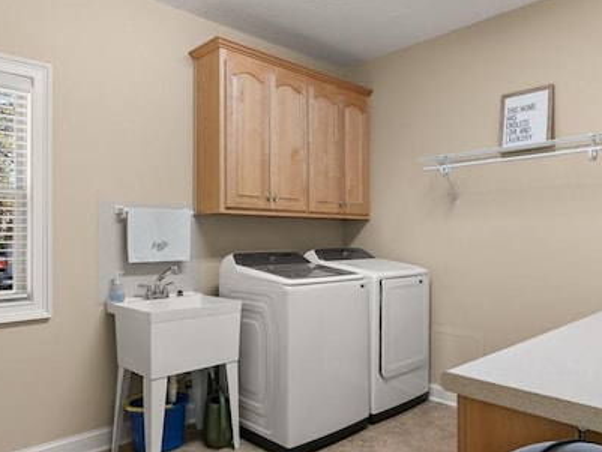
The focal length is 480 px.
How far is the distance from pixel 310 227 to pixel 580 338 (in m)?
2.47

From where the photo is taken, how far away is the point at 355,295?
9.15ft

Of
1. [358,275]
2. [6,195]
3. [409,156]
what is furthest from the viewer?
[409,156]

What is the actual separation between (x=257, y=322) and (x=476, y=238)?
5.04ft

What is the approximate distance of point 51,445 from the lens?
93.4 inches

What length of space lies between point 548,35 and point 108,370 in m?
3.14

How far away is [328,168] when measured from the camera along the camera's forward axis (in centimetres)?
344

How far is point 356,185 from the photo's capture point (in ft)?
12.0

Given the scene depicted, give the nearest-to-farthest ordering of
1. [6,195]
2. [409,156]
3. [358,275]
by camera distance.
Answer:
[6,195], [358,275], [409,156]

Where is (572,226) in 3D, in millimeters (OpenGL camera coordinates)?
(1524, -4, -2757)

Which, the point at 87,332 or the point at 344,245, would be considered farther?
the point at 344,245

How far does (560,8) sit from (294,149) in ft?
5.66

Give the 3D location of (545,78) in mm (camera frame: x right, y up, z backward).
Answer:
(1426, 854, -2897)

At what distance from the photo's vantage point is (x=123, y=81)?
106 inches

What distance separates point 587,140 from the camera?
8.90ft

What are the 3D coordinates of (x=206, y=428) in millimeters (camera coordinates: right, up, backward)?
(-519, -1113, -2604)

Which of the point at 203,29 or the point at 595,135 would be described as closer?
the point at 595,135

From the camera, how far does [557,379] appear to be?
97 cm

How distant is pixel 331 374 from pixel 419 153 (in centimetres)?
170

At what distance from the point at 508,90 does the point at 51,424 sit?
126 inches

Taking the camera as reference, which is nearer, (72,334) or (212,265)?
(72,334)

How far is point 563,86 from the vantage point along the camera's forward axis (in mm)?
2829

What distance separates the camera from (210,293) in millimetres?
3087
